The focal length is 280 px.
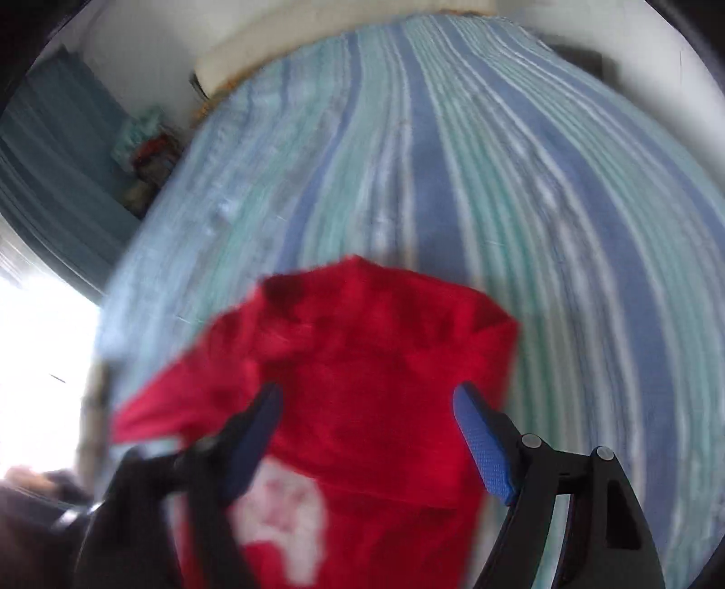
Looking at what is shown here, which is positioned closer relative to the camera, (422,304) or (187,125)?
(422,304)

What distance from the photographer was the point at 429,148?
359 millimetres

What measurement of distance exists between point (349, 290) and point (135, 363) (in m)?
0.488

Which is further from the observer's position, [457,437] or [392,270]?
[392,270]

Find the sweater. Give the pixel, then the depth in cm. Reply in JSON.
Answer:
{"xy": [363, 384], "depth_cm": 23.1}

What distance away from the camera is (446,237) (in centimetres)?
27.2

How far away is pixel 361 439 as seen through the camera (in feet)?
0.681

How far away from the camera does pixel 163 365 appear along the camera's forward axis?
0.365 meters

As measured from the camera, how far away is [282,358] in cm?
27.8

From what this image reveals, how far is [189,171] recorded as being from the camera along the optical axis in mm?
975

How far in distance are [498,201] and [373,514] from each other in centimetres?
33.0

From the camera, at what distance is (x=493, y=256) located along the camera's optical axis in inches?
9.56

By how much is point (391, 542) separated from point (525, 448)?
170 millimetres

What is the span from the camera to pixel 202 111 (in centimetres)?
112.9

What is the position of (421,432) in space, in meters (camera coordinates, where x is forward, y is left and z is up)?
(0.197, -0.043, -0.092)

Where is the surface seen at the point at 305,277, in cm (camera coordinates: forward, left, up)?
(30.2, 6.6, 4.0)

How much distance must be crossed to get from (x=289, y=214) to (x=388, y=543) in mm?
437

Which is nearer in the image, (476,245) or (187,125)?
(476,245)
